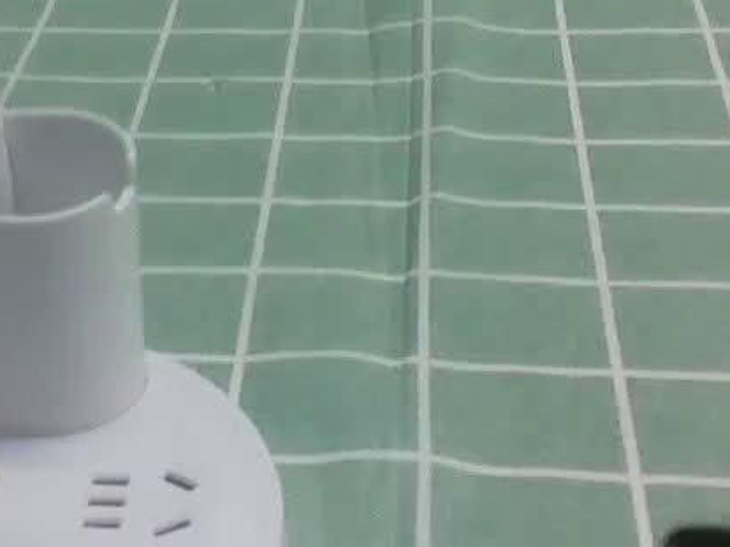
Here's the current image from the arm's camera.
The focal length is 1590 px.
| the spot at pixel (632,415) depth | 15.7 inches. |
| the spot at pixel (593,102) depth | 21.0 inches. |
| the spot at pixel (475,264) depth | 17.9 inches. |
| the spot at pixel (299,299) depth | 17.2 inches. |
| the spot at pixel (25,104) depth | 20.9 inches. |
